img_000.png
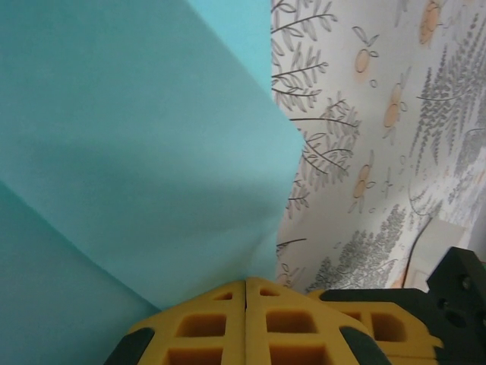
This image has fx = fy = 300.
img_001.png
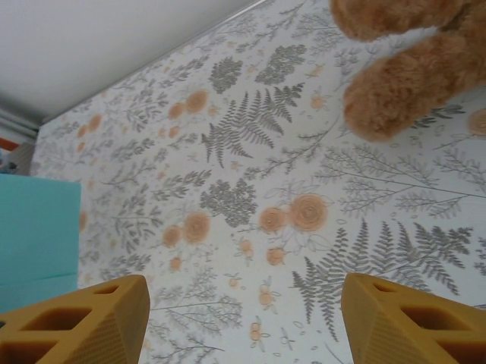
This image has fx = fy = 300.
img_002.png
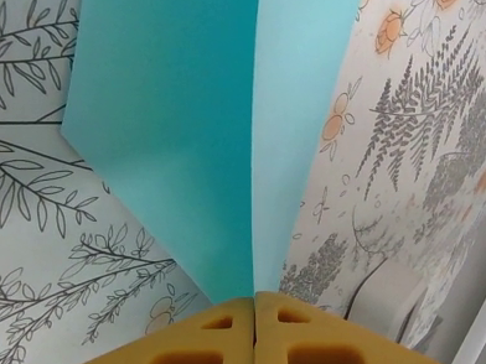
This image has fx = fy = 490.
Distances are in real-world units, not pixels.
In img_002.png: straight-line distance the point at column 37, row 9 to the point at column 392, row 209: 10 inches
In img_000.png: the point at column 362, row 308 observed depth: 4 inches
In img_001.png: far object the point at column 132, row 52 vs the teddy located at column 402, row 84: the point at column 132, row 52
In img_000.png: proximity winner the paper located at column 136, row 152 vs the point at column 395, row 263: the paper located at column 136, row 152
